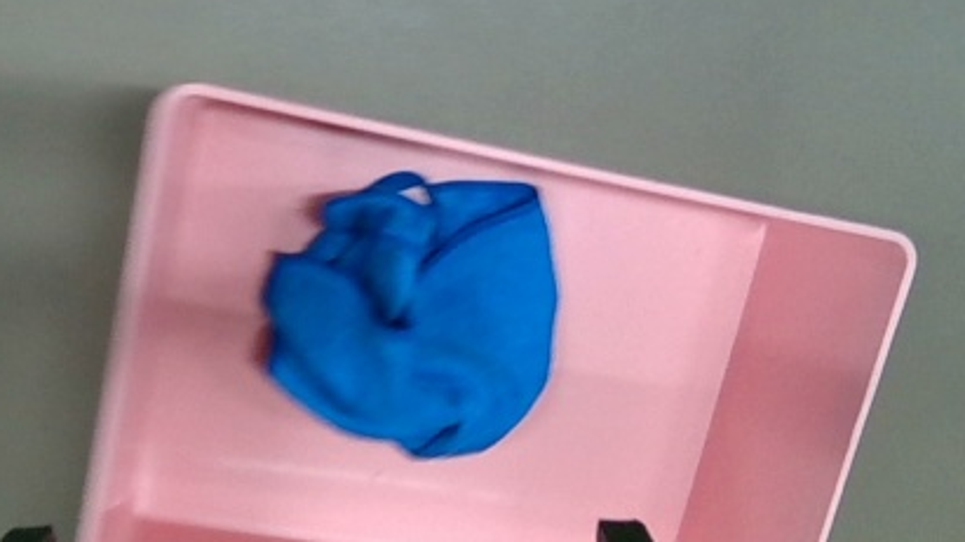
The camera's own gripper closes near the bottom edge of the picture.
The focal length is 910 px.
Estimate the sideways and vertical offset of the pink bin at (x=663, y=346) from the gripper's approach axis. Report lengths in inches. 6.4in to the right, 2.1in down.
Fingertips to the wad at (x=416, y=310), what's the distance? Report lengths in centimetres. 25.5cm.
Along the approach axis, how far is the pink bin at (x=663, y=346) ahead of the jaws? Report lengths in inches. 12.6in.
